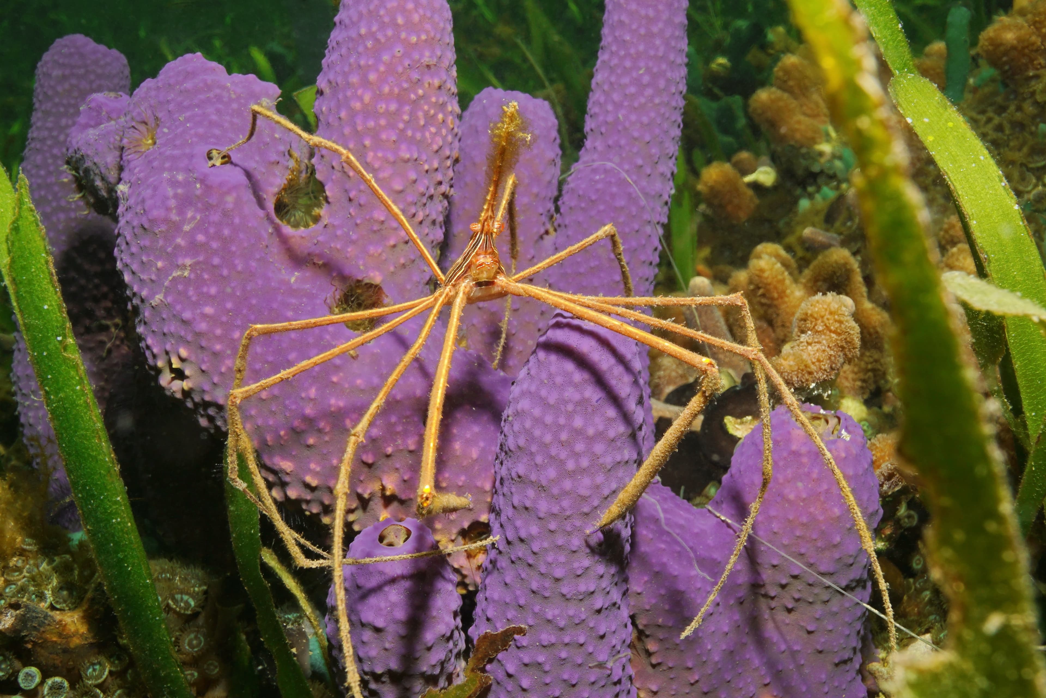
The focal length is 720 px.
Can the hand, opened 10 cm, get around the purple tube sponge at x=289, y=275?
Yes
Camera-to-purple tube sponge at x=289, y=275 range? Use cm.
16.7 cm
